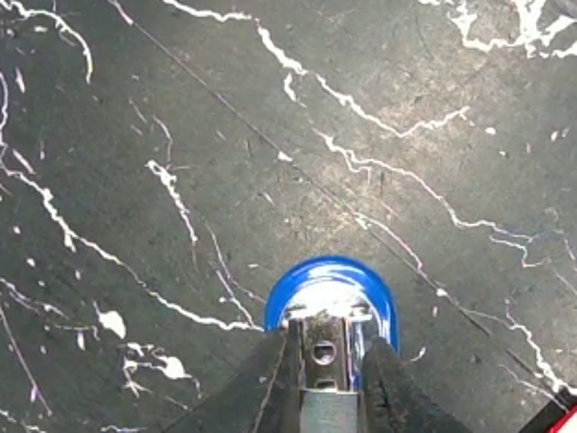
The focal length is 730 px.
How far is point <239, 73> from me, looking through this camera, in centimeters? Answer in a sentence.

From the lens, point <239, 73> is about 22 centimeters away.

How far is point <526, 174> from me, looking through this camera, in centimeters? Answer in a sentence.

From the lens, point <526, 174> is about 20 centimeters away.

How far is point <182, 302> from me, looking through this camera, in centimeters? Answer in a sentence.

From the lens, point <182, 302> is about 21 centimeters away.

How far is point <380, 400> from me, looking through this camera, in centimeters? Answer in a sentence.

From the lens, point <380, 400> is about 10 centimeters away.

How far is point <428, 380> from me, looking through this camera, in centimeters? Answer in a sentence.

From the lens, point <428, 380> is about 20 centimeters away.

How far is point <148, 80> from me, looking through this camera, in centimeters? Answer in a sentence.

From the lens, point <148, 80> is about 22 centimeters away.

